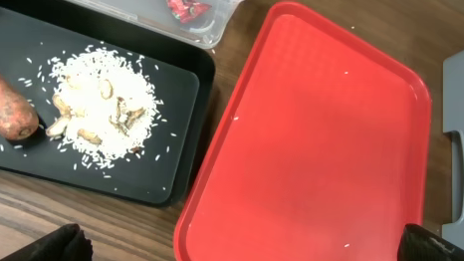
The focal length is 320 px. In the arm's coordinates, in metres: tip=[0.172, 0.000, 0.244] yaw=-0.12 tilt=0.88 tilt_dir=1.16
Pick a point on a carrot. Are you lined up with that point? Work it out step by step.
Carrot: pixel (10, 112)
Where the gripper would land if lowered straight down: (157, 250)
Error right in the picture ≈ -0.144 m
Error up in the picture ≈ 0.112 m
Picture right, in the arm's axes = (cos(yaw), sin(yaw)) = (cos(-0.12), sin(-0.12)) = (0.993, -0.120)
Picture up, in the arm's axes = (-sin(yaw), cos(yaw)) = (0.120, 0.993)
Move = error right · picture right + error up · picture up = -0.144 · (0.993, -0.120) + 0.112 · (0.120, 0.993) = (-0.130, 0.128) m
Goal = tip + move = (0.172, 0.000) + (-0.130, 0.128) = (0.042, 0.128) m
Distance to move = √((-0.130)² + 0.128²) = 0.182 m
Lined up (within 0.02 m)? 0.182 ≥ 0.02, so no
